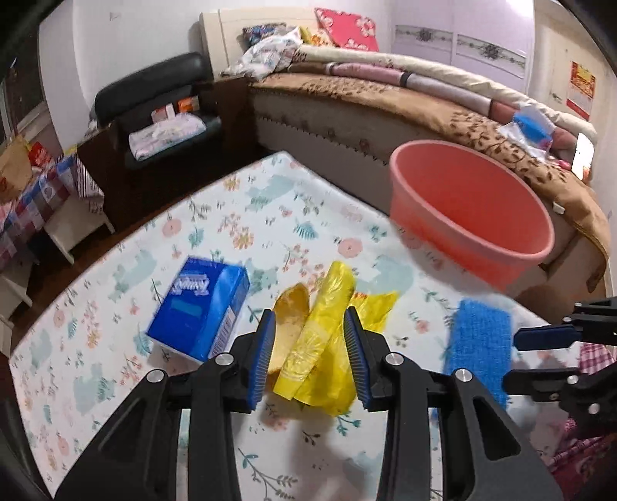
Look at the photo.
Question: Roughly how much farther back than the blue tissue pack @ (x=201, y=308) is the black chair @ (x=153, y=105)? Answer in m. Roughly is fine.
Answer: 0.84 m

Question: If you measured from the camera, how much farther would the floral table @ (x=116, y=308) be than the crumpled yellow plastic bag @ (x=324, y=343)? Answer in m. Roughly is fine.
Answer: 0.04 m

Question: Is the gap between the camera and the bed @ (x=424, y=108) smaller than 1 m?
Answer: Yes

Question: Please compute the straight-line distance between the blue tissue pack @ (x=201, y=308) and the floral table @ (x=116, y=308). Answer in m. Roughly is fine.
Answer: 0.11 m

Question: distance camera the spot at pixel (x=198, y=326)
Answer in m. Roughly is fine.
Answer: 0.13 m

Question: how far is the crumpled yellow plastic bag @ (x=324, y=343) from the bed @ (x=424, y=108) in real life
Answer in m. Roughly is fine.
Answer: 0.66 m

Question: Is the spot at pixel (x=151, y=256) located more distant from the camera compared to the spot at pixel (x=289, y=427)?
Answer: Yes

